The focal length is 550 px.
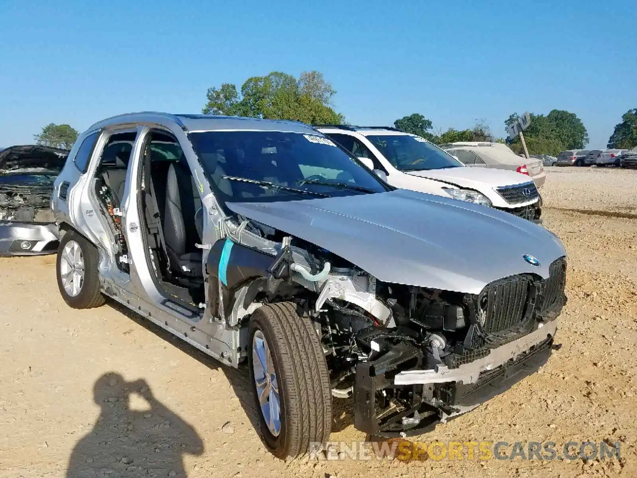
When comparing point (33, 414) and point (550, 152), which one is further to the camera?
point (550, 152)

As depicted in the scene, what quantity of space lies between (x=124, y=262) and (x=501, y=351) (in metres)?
3.24

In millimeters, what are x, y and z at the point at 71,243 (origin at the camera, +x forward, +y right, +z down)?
(5531, -2498, 46)

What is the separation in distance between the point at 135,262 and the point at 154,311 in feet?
1.48

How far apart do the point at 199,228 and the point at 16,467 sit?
176cm

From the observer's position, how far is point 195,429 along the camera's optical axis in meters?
3.42

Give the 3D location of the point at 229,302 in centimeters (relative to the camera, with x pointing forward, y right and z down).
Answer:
(324, -53, 37)

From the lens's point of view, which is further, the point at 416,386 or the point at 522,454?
the point at 522,454

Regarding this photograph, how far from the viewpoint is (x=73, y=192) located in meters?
5.22

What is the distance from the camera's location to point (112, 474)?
2934 mm

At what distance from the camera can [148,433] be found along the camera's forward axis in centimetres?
335

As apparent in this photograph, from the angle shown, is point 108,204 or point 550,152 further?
point 550,152

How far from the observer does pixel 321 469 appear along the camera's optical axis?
2996 mm

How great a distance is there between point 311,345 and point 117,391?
1864mm

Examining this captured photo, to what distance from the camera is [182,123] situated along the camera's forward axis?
4074mm

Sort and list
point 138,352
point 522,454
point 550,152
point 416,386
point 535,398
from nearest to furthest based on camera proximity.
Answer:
point 416,386 < point 522,454 < point 535,398 < point 138,352 < point 550,152

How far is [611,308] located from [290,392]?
13.5ft

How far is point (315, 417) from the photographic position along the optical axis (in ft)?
9.29

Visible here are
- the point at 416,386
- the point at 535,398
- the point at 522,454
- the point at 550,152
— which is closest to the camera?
the point at 416,386

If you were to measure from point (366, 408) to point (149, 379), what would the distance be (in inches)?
82.7

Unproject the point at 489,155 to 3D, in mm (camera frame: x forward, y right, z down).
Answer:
(14547, 4566, -2233)

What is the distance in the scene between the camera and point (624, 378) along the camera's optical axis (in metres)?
4.01

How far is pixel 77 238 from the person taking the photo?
539 centimetres
